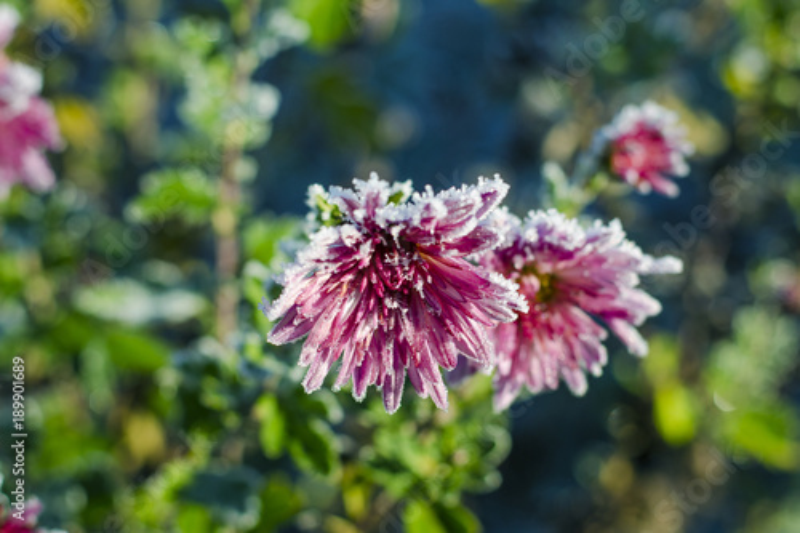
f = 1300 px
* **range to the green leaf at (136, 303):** 380 millimeters
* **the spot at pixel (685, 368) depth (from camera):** 467 millimeters
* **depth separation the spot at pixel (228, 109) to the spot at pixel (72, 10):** 70 millimeters
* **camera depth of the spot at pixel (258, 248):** 351 millimeters
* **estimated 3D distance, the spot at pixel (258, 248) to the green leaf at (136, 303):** 50 millimeters
